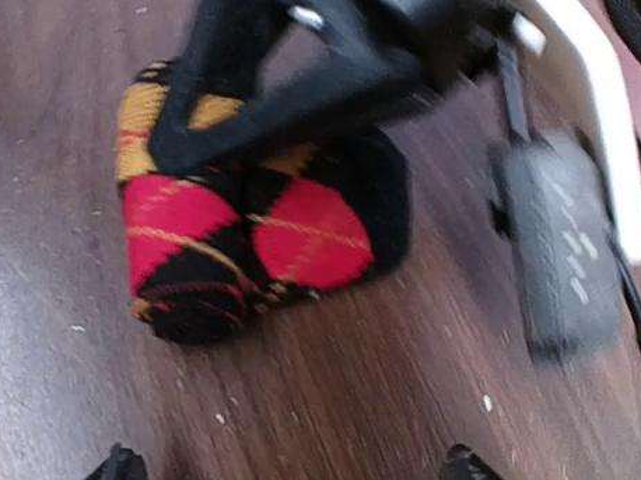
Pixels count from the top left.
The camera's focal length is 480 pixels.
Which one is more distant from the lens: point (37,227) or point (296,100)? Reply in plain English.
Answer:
Farther: point (37,227)
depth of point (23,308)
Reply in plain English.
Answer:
Its depth is about 11.8 cm.
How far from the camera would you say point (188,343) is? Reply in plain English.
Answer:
Its depth is about 12.6 cm.
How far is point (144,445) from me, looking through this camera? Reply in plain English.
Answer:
Estimated at 11.4 cm.
